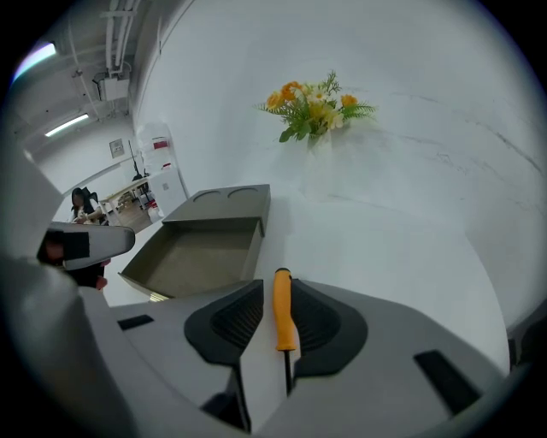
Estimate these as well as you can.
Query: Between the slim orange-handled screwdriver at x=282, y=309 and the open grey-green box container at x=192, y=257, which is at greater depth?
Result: open grey-green box container
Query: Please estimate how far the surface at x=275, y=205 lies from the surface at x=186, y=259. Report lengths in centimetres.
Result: 25.5
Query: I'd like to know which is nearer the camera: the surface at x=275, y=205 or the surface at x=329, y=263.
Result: surface at x=329, y=263
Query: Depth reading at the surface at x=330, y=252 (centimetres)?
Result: 21.0
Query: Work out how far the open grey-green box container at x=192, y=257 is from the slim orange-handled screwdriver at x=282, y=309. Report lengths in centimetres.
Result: 18.2
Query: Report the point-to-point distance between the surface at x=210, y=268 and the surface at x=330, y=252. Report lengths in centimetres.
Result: 20.3
